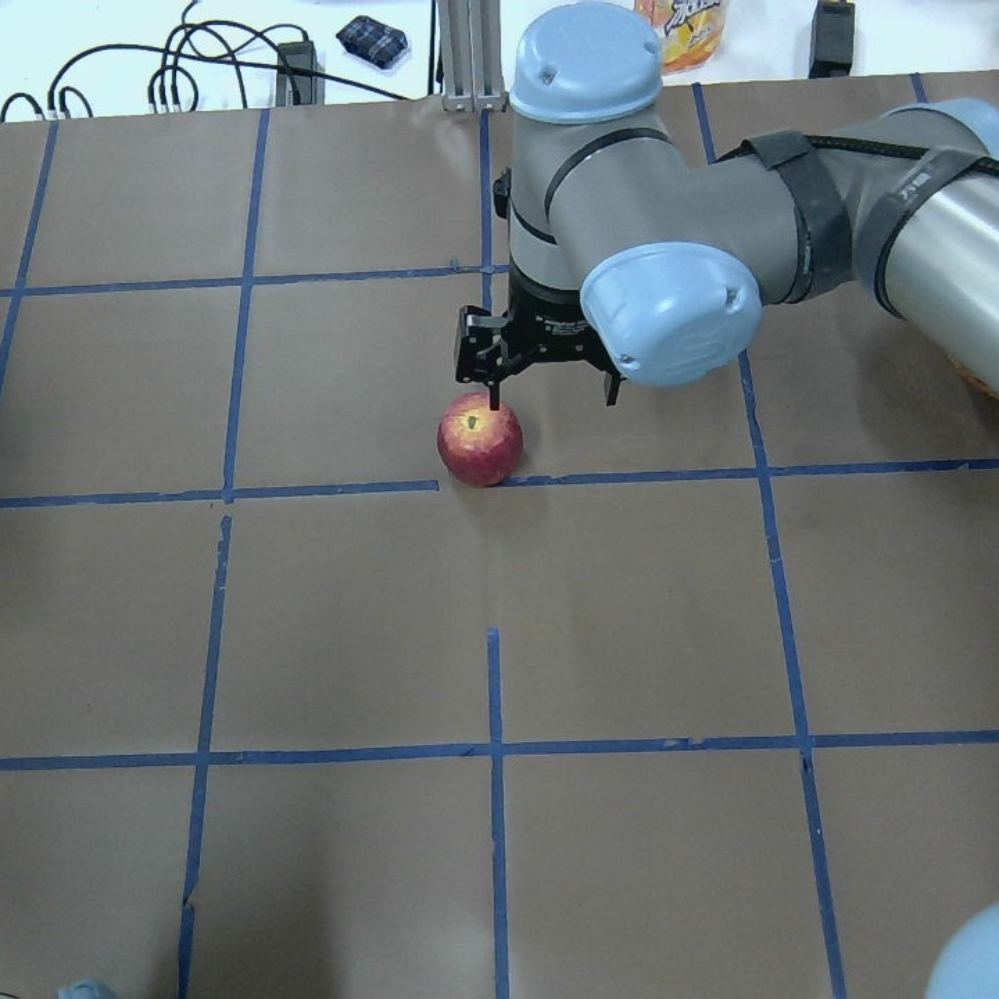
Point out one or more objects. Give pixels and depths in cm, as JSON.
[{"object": "aluminium frame post", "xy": [471, 31], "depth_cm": 97.6}, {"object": "black cable bundle", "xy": [294, 60], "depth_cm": 118.6}, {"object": "dark checkered pouch", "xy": [379, 45], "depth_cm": 121.0}, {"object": "black power adapter", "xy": [833, 24], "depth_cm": 117.5}]
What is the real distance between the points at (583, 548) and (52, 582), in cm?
47.6
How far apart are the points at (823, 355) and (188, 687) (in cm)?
65.4
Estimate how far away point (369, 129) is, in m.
1.074
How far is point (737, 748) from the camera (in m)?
0.774
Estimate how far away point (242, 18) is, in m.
1.271
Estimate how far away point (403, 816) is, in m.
0.769
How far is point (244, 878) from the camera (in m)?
0.755
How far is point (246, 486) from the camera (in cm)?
90.0
